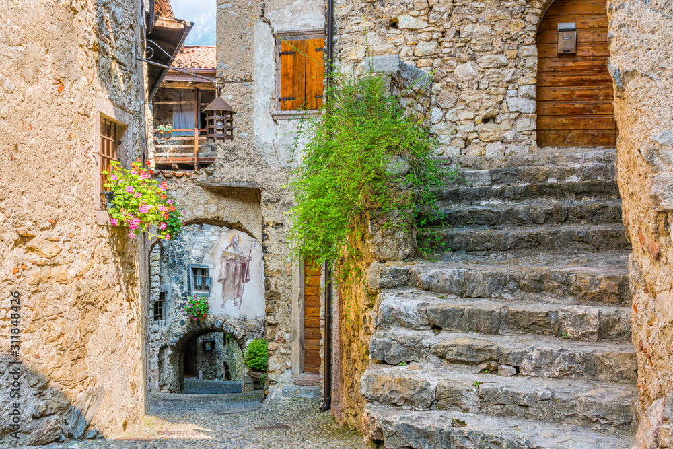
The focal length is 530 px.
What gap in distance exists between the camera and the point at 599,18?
5.59 meters

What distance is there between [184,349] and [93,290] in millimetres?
11135

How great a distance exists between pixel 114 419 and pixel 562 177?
4.54 m

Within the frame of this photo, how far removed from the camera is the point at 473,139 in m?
5.71

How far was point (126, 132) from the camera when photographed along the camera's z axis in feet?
18.1

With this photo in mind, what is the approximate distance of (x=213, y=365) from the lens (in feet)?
58.3

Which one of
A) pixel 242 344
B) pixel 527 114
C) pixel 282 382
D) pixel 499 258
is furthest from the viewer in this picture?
pixel 242 344

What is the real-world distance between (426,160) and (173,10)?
28.1ft

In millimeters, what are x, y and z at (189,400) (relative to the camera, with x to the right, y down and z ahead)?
(-2645, 3159, 9508)

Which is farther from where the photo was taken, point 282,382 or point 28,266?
point 282,382

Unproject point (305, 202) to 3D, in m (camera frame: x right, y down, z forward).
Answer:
(-0.21, -0.15, 3.71)

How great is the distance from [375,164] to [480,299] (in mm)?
1019

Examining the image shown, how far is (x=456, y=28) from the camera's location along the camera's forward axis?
5707mm

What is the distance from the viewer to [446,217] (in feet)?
12.8

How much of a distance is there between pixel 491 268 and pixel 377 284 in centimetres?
66

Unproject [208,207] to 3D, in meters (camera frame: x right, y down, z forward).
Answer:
(-2.00, -0.26, 8.28)

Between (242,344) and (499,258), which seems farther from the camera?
(242,344)

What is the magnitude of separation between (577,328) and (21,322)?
3.64m

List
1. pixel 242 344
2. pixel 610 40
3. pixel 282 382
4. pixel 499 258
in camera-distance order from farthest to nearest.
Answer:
pixel 242 344 > pixel 282 382 > pixel 499 258 > pixel 610 40

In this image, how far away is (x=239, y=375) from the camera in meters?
17.5

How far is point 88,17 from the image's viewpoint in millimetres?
4535

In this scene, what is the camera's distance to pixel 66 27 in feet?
13.8
